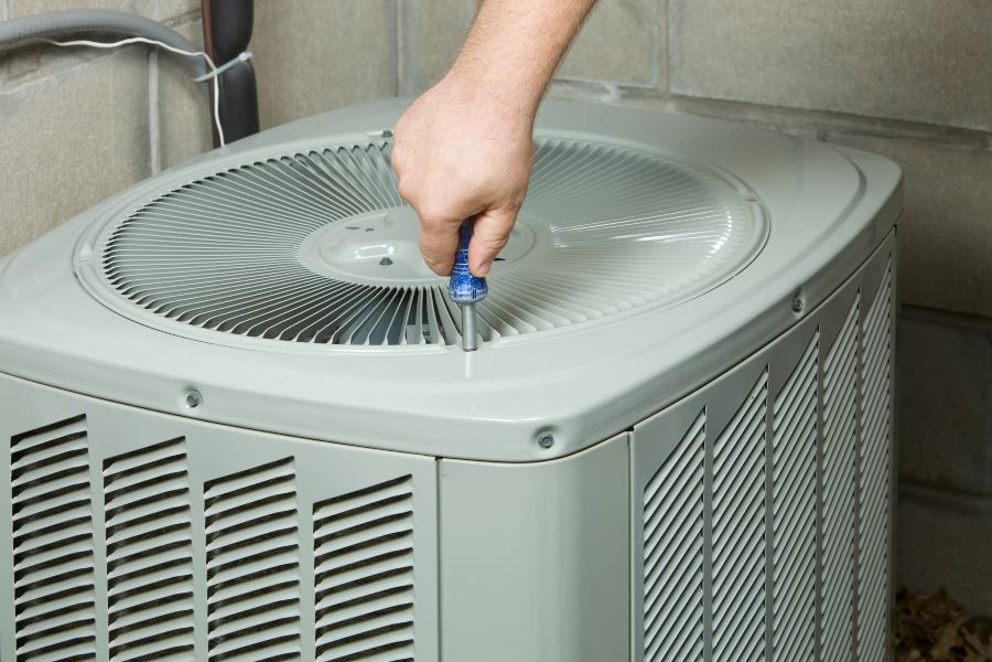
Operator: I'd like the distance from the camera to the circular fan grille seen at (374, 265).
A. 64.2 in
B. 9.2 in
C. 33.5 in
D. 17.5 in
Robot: A. 64.2 in
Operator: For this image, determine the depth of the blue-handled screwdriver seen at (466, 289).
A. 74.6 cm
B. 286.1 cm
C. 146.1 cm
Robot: C. 146.1 cm
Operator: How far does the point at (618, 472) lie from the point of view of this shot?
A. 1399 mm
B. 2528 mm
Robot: A. 1399 mm
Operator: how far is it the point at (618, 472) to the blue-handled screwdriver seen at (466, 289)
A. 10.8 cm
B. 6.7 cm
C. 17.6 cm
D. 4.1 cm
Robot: C. 17.6 cm
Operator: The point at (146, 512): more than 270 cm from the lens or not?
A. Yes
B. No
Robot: B. No
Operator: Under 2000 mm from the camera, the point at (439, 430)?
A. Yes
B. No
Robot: A. Yes
